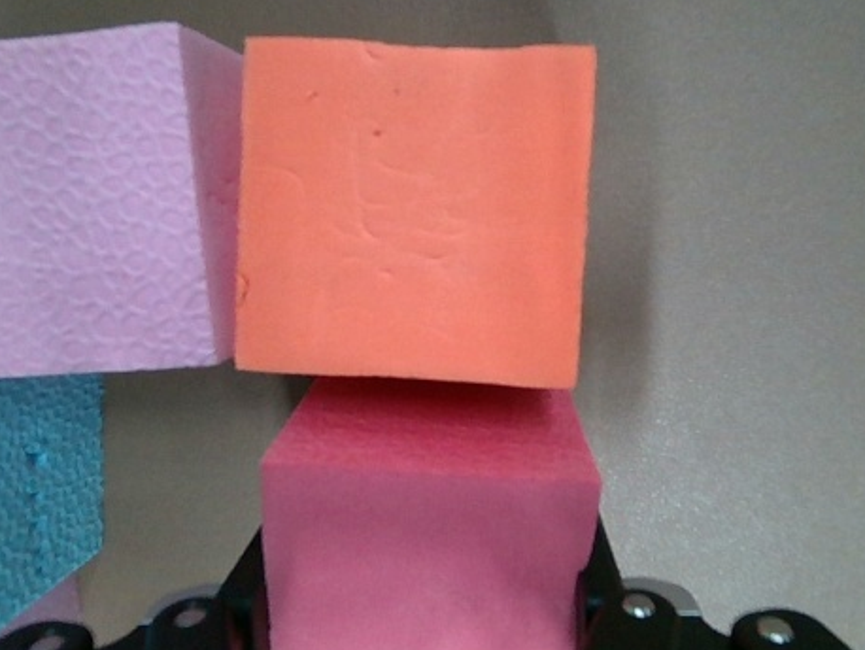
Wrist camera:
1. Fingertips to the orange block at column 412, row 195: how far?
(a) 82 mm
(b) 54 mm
(a)
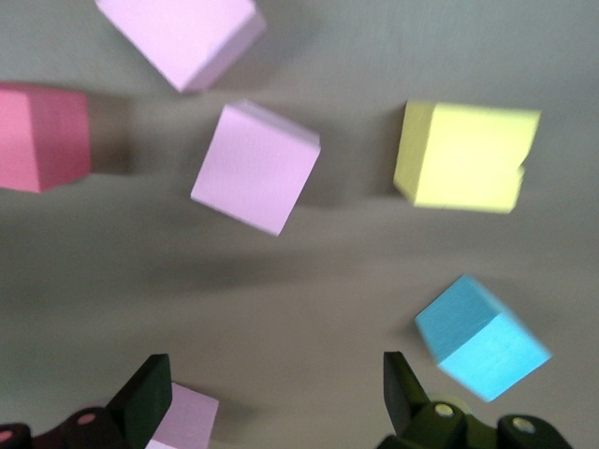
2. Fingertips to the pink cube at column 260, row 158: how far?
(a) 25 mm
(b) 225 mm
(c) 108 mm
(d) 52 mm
(c)
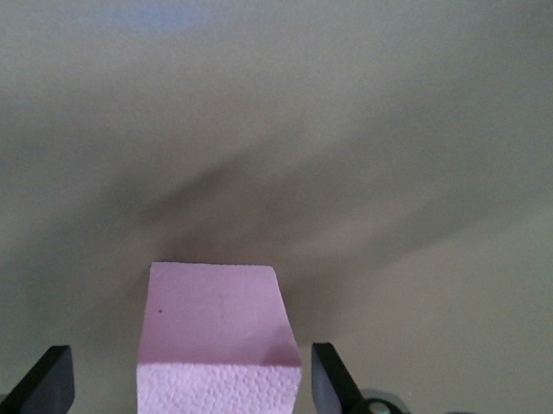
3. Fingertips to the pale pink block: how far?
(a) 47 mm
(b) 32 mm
(b)
